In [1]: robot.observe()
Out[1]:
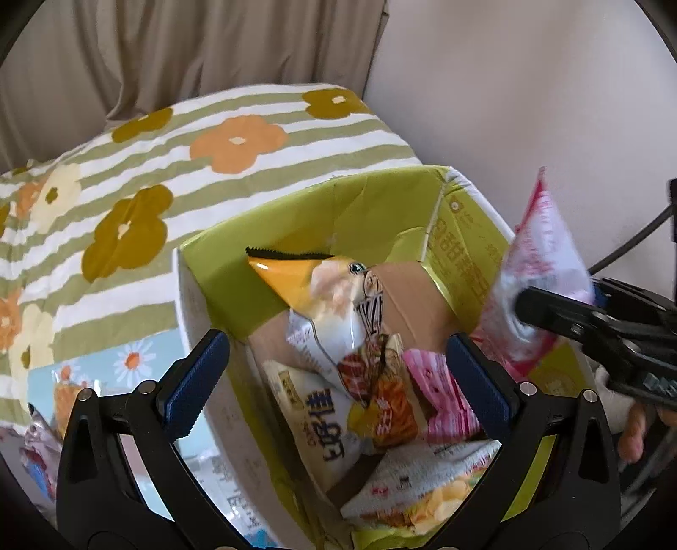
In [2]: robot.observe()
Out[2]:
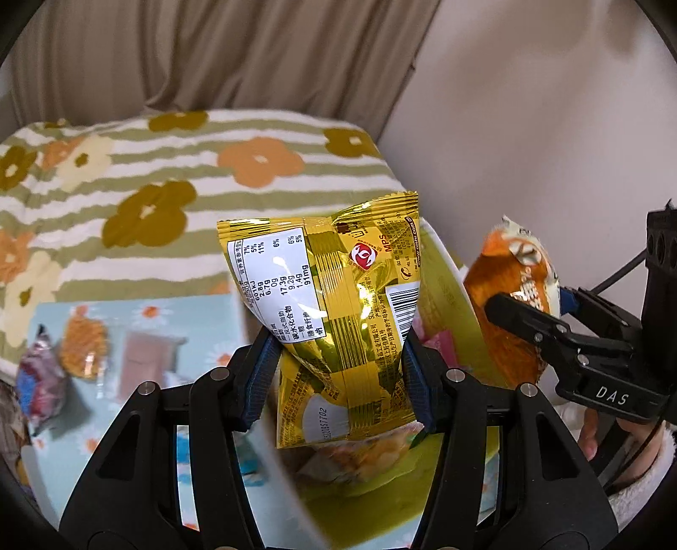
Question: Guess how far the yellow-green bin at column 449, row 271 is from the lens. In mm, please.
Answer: 306 mm, roughly.

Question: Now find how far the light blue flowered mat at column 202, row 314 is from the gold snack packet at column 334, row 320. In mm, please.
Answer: Looks like 294 mm.

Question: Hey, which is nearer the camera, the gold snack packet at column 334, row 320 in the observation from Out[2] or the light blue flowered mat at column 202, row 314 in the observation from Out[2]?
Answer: Should be the gold snack packet.

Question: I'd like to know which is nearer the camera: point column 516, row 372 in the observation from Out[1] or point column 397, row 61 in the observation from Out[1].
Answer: Point column 516, row 372 in the observation from Out[1], it seems.

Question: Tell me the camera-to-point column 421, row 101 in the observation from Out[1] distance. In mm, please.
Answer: 846 mm, roughly.

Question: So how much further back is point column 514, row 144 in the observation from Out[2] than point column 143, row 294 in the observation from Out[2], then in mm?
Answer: Estimated 203 mm.

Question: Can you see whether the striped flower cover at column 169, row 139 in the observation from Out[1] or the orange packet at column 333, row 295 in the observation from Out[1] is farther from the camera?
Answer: The farther one is the striped flower cover.

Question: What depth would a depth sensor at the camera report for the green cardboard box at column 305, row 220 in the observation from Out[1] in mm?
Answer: 201 mm, roughly.

